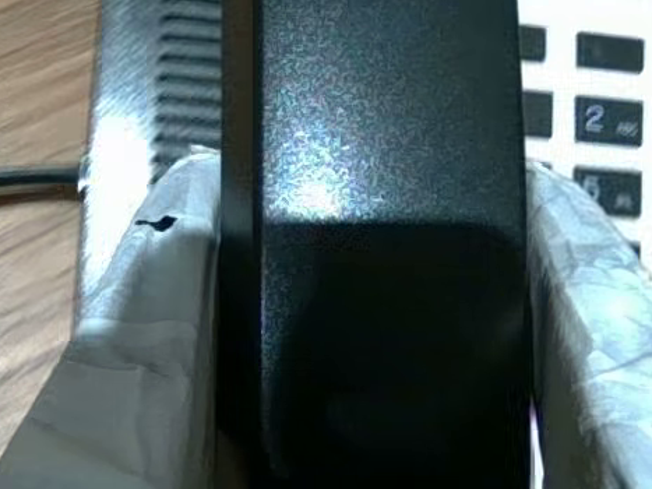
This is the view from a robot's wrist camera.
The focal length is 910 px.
1. Can you tell if the surface at (635, 144) is closer to the camera than the surface at (233, 17)? True or false?
false
2. How far away does the surface at (525, 400) sit from the point where this was shot, in mm? A rough figure will do. Tell me briefly.
The depth at the surface at (525, 400) is 93 mm.
3. distance from camera to the surface at (11, 242), in mm? A rough figure will do. Use a full sentence.
In camera coordinates, the surface at (11, 242) has a depth of 214 mm.
4. How far from the camera would you say the surface at (265, 443) is, in mm? A rough figure will do. Use a full sentence.
The surface at (265, 443) appears at a camera distance of 90 mm.
5. What's the depth to the surface at (197, 407), in mm? A rough figure will do. Tell me briefly.
The depth at the surface at (197, 407) is 79 mm.
6. How far does the camera sit from the surface at (331, 414), in mm? A rough figure will do. Use a full sentence.
The range from the camera to the surface at (331, 414) is 91 mm.
7. Not the pixel distance, the real one: how far is the surface at (197, 407) from the surface at (635, 144), in mm? A rough figure will do. Use a full sentence.
The distance from the surface at (197, 407) to the surface at (635, 144) is 148 mm.
